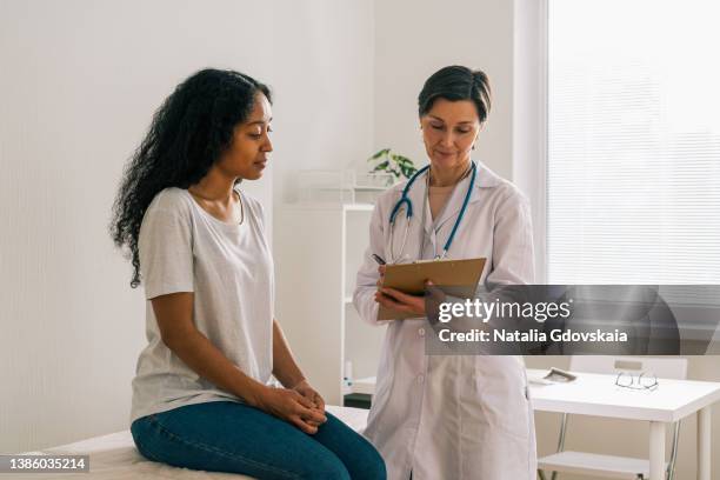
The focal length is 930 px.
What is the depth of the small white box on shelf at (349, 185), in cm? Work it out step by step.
Endpoints: (291, 184), (392, 184)
Actual size ≈ 38.5 cm
Size in the image = 392 - 291 = 101 px
Distance from the camera = focal length × actual size / size in the image = 930 × 38.5 / 101 = 354.5 cm
